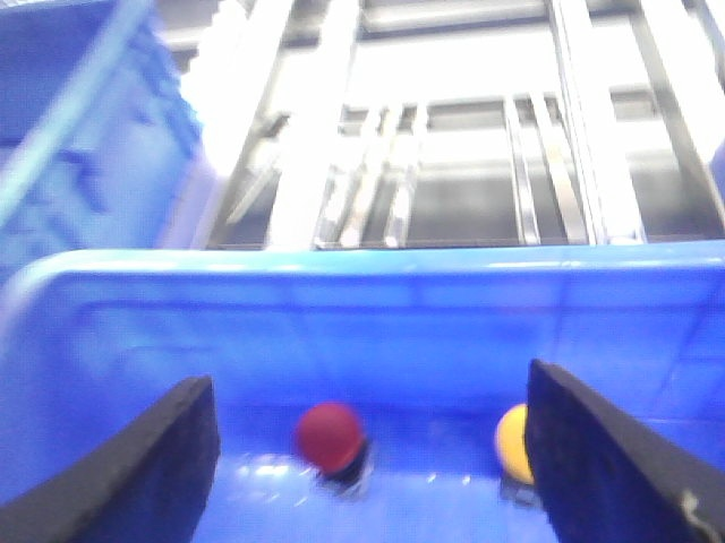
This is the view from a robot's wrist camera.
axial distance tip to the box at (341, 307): 16.8 cm
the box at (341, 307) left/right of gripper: left
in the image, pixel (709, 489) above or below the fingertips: below
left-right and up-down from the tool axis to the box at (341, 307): left 1.4 cm, down 5.6 cm
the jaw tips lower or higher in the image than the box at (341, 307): lower
